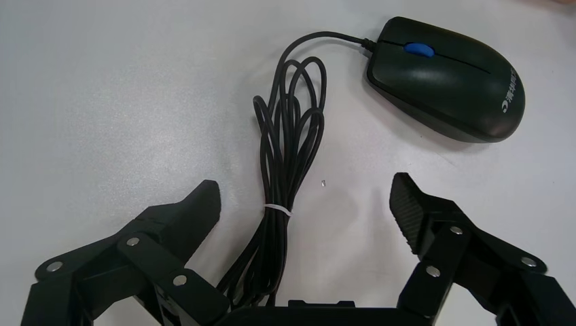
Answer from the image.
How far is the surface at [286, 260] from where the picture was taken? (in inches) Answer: 7 inches
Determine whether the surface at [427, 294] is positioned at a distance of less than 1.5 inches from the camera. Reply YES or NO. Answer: NO
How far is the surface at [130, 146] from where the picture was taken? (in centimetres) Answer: 17 centimetres
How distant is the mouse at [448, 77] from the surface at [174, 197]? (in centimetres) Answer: 18 centimetres
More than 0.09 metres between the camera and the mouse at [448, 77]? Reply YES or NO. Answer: YES
